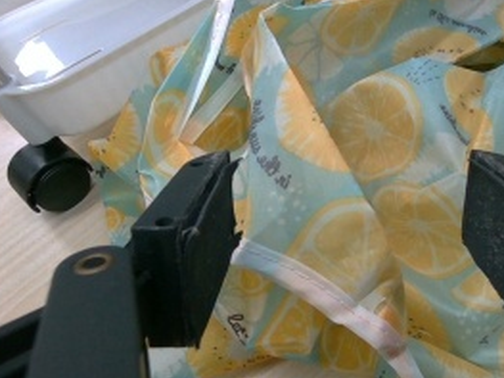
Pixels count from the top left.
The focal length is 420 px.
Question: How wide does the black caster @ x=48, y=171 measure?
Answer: I'd say 3.9 cm.

